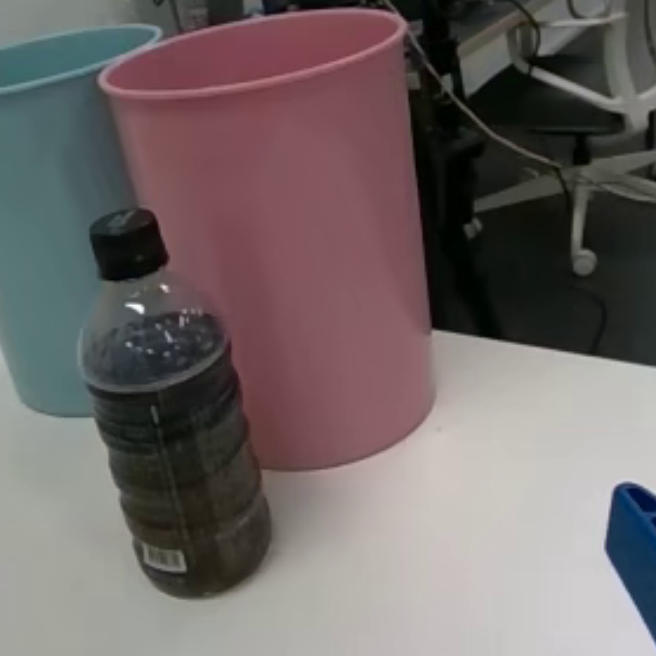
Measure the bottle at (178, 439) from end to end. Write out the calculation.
Real size ≈ 18.4 cm
Edge pixels: (116, 212), (219, 590)
Size in pixels = √((219 - 116)² + (590 - 212)²) = 392 px
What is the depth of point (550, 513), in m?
0.452
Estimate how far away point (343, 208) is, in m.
0.455
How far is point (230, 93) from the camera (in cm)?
42.1
